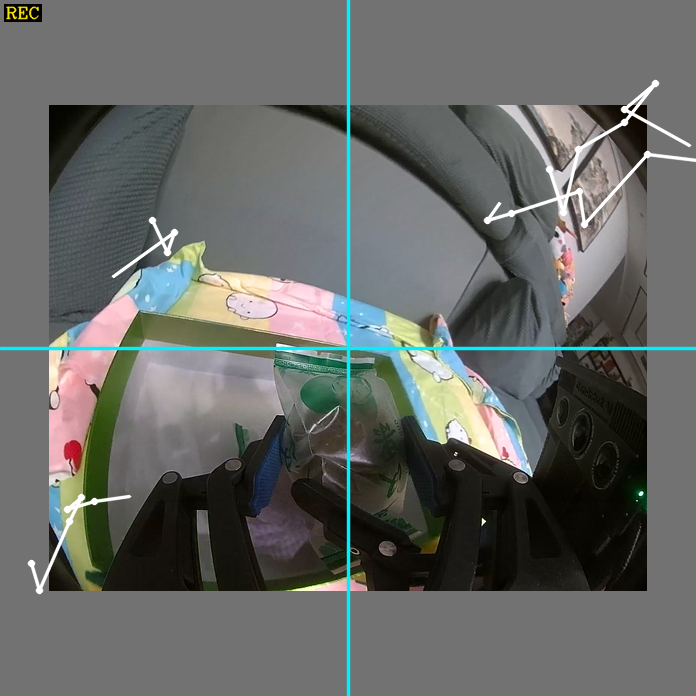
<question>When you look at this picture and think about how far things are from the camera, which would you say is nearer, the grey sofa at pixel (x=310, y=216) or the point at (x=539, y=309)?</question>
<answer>The grey sofa at pixel (x=310, y=216).</answer>
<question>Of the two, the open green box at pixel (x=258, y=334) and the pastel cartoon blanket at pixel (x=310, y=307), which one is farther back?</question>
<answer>The pastel cartoon blanket.</answer>
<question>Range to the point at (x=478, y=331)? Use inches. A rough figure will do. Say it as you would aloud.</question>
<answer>Twenty-one inches.</answer>
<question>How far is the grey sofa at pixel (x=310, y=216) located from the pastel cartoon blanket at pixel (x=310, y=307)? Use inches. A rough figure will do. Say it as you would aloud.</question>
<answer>Six inches.</answer>
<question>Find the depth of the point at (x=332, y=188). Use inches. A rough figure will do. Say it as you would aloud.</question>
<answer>Twelve inches.</answer>
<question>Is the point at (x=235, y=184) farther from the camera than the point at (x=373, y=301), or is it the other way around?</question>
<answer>The point at (x=373, y=301).</answer>
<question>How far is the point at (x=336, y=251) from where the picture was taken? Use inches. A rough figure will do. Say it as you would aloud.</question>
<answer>Fifteen inches.</answer>
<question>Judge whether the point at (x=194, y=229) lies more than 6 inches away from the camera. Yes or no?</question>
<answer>Yes.</answer>
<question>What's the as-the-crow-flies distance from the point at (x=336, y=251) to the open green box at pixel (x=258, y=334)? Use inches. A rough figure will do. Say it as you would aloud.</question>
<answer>Ten inches.</answer>
